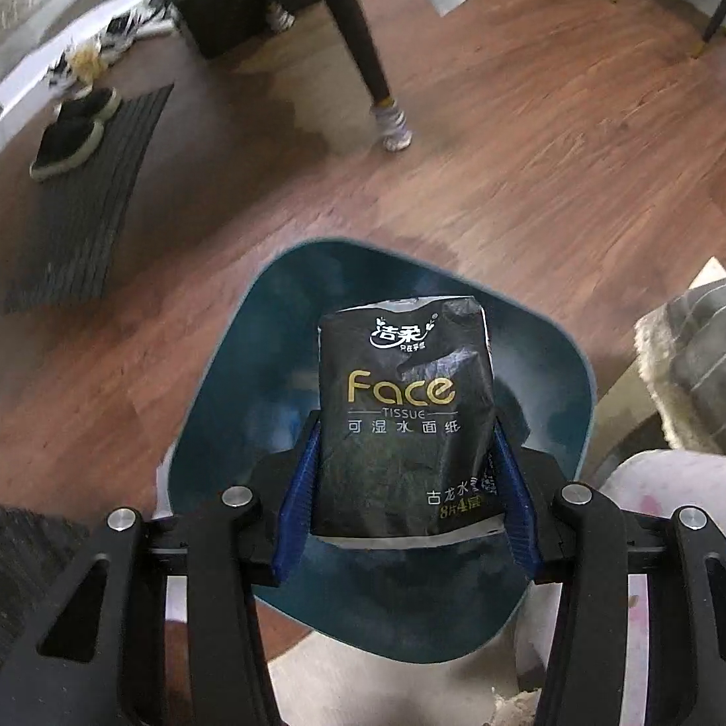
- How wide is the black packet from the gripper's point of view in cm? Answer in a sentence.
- The black packet is roughly 4.7 centimetres across.
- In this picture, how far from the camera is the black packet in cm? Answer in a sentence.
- The distance between the lens and the black packet is 11.3 centimetres.
